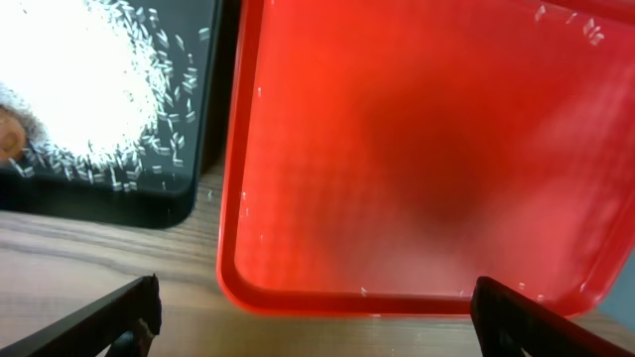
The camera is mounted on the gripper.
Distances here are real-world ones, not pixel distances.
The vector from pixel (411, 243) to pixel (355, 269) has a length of 2 inches.
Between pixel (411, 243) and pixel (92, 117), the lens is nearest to pixel (92, 117).
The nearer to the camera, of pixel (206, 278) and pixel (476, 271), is pixel (206, 278).
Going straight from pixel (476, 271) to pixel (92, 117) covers 14 inches.
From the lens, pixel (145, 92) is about 9 inches away.
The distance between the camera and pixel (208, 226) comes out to 10 inches.
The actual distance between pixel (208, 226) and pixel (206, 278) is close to 2 inches.
